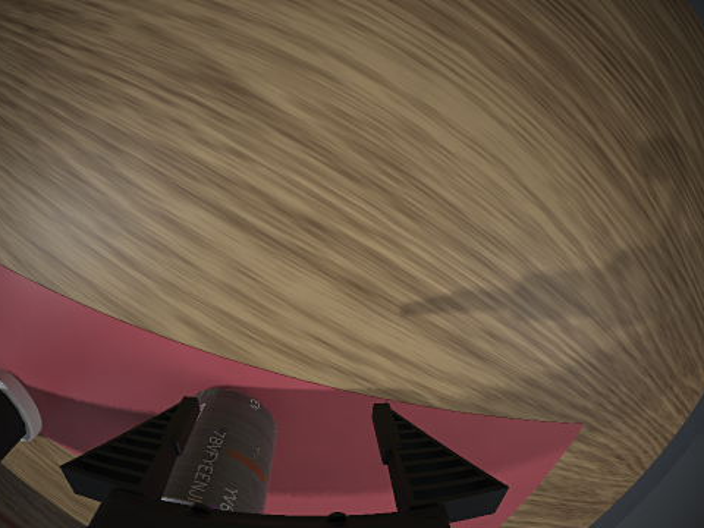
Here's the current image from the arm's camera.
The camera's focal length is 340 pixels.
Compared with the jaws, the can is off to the left.
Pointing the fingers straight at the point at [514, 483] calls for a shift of 9 inches to the right and 8 inches down.
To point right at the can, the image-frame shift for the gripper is down.
